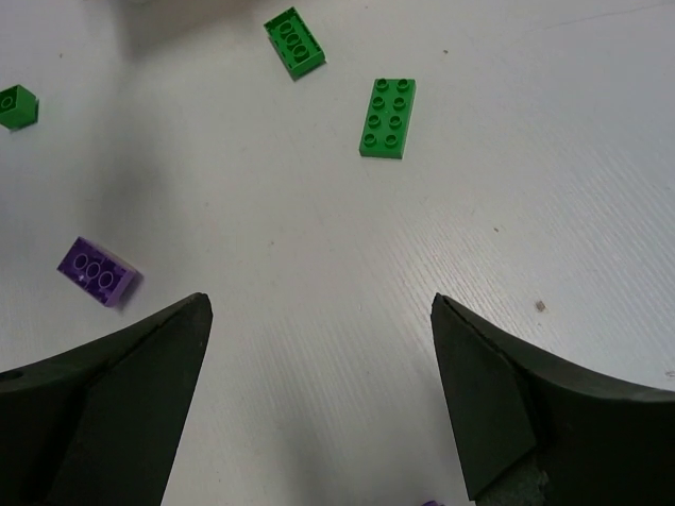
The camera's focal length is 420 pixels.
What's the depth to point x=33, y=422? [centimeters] Somewhere near 6 centimeters.
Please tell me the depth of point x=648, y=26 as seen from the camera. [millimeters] Roughly 291 millimeters.
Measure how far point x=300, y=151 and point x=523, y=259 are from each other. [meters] Roughly 0.18 meters in a straight line.
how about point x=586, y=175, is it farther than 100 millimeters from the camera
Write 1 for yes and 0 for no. 1
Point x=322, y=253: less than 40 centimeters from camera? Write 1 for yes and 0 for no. 1
